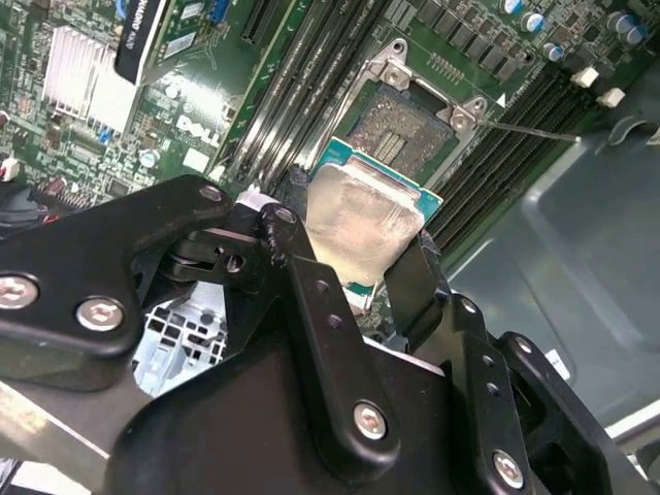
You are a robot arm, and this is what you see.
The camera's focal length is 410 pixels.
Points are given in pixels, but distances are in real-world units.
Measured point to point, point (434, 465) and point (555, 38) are 22 centimeters apart.
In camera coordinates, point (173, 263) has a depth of 10 centimeters.
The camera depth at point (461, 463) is 7 centimeters.
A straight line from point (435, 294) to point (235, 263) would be 6 centimeters long.
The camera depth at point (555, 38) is 21 centimeters.
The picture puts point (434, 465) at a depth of 7 centimeters.
